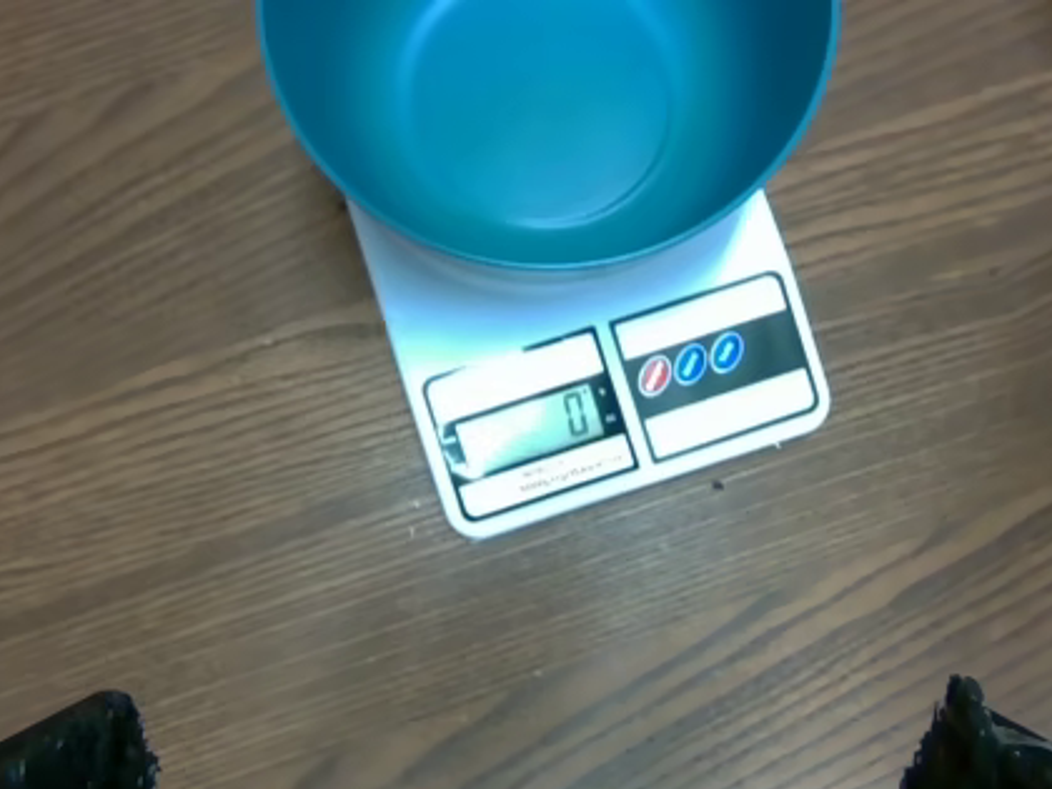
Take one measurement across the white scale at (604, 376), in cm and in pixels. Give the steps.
Physical span: about 15.1 cm
Opposite edges: (404, 378), (787, 260)
Span in pixels = sqrt((787 - 404)^2 + (378 - 260)^2) = 401 px
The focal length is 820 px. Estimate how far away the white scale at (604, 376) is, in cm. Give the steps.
Depth = focal length * physical span / span in pixels = 820 * 15.1 / 401 = 30.9 cm
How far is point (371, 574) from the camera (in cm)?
31.3
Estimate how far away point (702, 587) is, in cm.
31.5
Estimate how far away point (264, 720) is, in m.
0.307
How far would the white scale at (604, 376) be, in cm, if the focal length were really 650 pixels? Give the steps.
Depth = focal length * physical span / span in pixels = 650 * 15.1 / 401 = 24.5 cm
